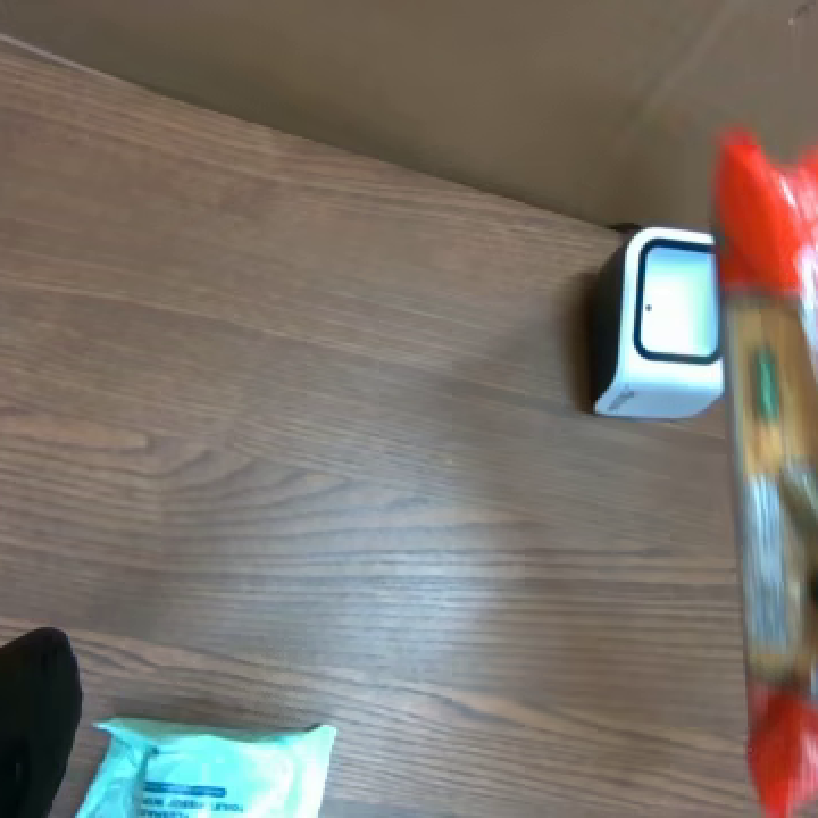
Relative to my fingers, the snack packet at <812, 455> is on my right.
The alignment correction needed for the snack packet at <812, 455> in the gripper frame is 5.5 inches to the right and 2.7 inches down.
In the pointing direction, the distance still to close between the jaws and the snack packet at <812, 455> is 7.1 inches.
